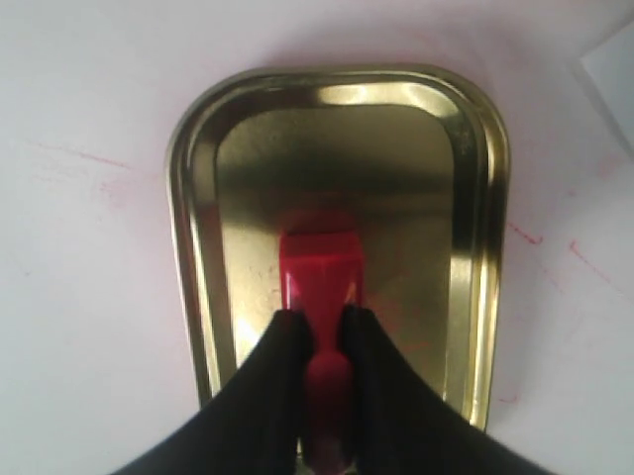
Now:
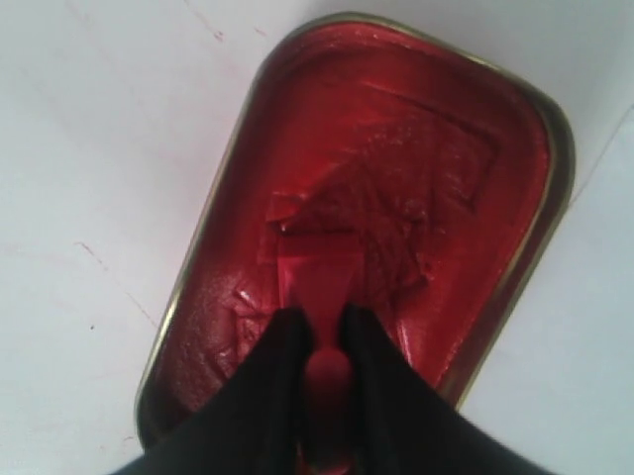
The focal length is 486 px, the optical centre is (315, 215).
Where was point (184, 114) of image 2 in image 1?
out of view
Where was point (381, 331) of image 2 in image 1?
on the gripper
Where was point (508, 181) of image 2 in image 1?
out of view
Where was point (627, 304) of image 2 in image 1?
out of view
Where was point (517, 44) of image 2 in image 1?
out of view
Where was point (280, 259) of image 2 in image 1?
moved
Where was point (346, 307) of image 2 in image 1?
on the gripper
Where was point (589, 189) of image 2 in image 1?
out of view
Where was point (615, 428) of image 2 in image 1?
out of view
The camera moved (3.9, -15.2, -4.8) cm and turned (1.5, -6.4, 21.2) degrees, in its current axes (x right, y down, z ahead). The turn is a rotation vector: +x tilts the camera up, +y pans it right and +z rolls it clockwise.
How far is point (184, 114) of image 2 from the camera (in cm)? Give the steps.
Same point in image 1: out of view, so can't triangulate
Depth by eye ≈ 12.9 cm
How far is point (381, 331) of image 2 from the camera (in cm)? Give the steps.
Same point in image 1: it moves with the camera, so can't triangulate
Depth by eye ≈ 10.2 cm
